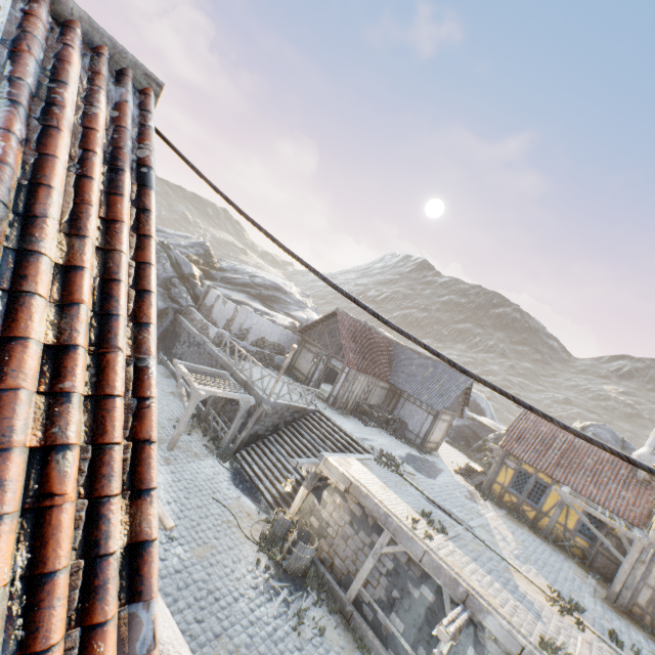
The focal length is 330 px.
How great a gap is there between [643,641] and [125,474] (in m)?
18.5

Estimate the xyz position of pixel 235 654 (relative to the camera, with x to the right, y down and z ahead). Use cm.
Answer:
(-221, 791, 792)

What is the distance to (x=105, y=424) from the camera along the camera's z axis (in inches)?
60.2

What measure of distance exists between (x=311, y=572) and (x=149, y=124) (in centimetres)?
1332

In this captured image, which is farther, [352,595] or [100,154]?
[352,595]

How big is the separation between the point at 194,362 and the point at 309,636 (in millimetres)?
16442

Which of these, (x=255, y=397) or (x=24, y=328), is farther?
(x=255, y=397)

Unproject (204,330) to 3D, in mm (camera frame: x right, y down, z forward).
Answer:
(-8761, 182, 23266)

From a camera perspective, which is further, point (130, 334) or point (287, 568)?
point (287, 568)

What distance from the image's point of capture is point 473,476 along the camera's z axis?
2056 cm

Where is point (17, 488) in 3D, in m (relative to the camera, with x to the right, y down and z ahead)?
(-1.14, 0.59, 1.20)

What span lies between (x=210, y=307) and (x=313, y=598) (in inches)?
796

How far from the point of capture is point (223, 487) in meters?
13.7

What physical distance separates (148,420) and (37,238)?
1021 millimetres

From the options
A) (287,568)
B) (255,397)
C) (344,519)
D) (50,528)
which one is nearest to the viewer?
(50,528)

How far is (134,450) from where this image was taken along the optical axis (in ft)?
5.32

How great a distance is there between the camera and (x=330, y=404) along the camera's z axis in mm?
21484

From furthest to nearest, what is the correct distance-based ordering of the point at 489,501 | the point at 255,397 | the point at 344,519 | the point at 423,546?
the point at 489,501 > the point at 255,397 > the point at 344,519 > the point at 423,546

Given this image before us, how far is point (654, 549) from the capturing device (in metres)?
12.8

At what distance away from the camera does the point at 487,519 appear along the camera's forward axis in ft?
50.7

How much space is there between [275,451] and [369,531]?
6.71 metres

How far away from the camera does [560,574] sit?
1339cm

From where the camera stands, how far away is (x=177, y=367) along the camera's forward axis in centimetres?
1594
